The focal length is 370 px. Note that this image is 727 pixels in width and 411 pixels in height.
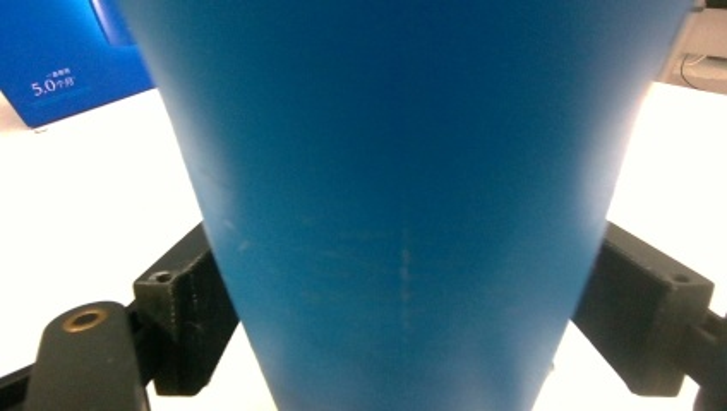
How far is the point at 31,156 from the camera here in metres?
0.298

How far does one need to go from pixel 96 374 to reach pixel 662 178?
0.279 meters

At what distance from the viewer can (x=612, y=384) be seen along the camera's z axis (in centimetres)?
13.6

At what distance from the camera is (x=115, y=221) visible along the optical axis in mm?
228

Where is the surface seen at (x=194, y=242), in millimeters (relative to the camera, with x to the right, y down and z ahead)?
(-36, 8, 79)

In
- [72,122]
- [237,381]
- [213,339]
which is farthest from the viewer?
[72,122]

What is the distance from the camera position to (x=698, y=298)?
0.215ft

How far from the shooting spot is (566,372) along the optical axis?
14.0 centimetres

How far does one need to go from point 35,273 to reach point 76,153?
137 mm

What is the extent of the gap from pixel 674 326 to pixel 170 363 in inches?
3.61

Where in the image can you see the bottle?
(403, 213)

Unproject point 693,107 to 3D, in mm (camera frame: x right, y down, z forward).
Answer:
(253, -75, 283)

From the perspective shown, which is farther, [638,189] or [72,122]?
[72,122]

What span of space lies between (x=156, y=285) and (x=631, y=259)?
3.44 inches

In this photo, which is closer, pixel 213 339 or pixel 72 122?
pixel 213 339

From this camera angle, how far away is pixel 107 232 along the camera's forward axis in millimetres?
221

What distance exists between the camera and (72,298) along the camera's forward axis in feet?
0.603

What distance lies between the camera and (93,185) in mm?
259
